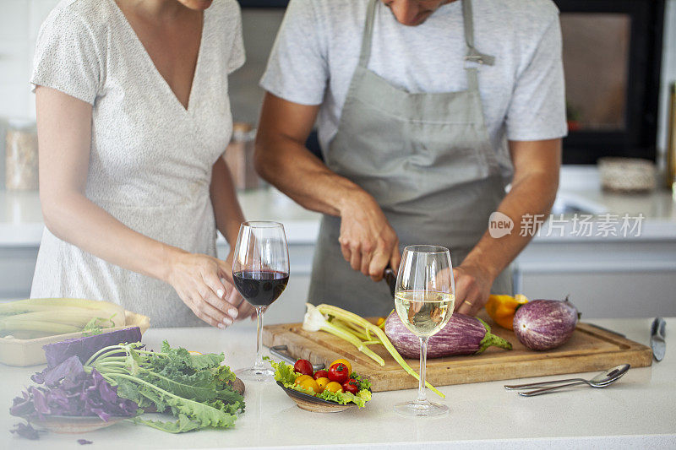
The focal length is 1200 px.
Q: How far into the scene is the wine glass with white wine @ (x=423, y=310), counting from the camera? Tell me briefly.
A: Roughly 1.42 meters from the viewpoint.
Q: what depth is the short sleeve @ (x=540, y=93) at
Tell me briefly.
A: Looks like 2.03 meters.
Q: Guess how far the silver spoon @ (x=592, y=382) is from the lens. Tell me briefly.
A: About 1.55 meters from the camera.
Q: If you stretched a string from the short sleeve @ (x=540, y=93) straight to the silver spoon @ (x=592, y=382), how long would it be? Tell me briefly.
A: Just about 0.64 meters.
Q: Quick one: depth of the purple striped eggplant @ (x=446, y=338)? Answer in a sentence.
A: It's about 1.60 meters away.
Q: distance from camera to the spot at pixel (x=208, y=20)? Tell me briefly.
A: Somewhere near 1.93 meters.
Q: The wine glass with red wine @ (x=259, y=278) and the spot at pixel (x=530, y=52): which is further from the camera? Tell me briefly.
A: Farther: the spot at pixel (x=530, y=52)
Q: please estimate depth for the spot at pixel (x=21, y=269)
Tell me briefly.
A: 2.55 meters, roughly.
